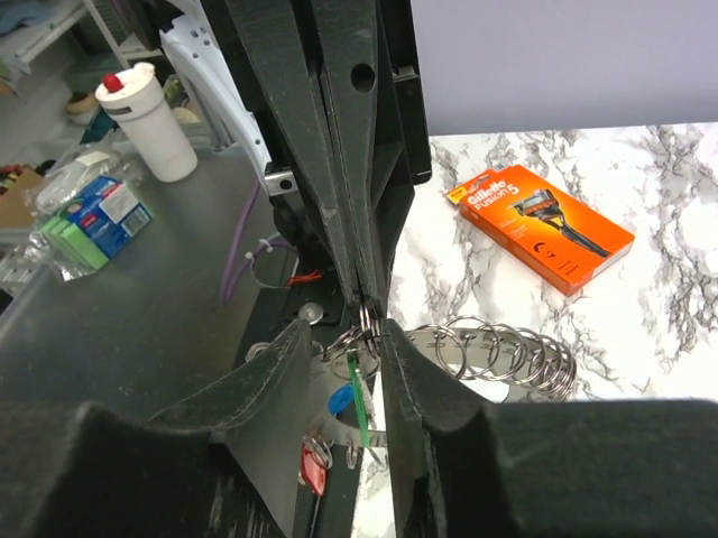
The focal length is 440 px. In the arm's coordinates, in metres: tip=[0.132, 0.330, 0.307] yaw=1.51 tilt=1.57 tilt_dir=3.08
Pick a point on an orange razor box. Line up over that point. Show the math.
Orange razor box: pixel (567, 241)
Spot straight below the gripper: (408, 512)
Gap right in the image: about 0.199 m
Gap up in the image: about 0.258 m
Image right, in the arm's axes = (cos(yaw), sin(yaw)) = (cos(1.51), sin(1.51)) = (0.061, 0.998)
Image up, in the arm's axes = (-sin(yaw), cos(yaw)) = (-0.998, 0.061)
Move = gap right * image right + gap up * image up = 0.199 * (0.061, 0.998) + 0.258 * (-0.998, 0.061) = (-0.245, 0.214) m
New position = tip + move = (0.132, 0.330) + (-0.245, 0.214) = (-0.113, 0.544) m
Length of the move = sqrt((-0.245)^2 + 0.214^2) = 0.325 m
Lined up before the move (within 0.02 m)? 0.325 >= 0.02, so no
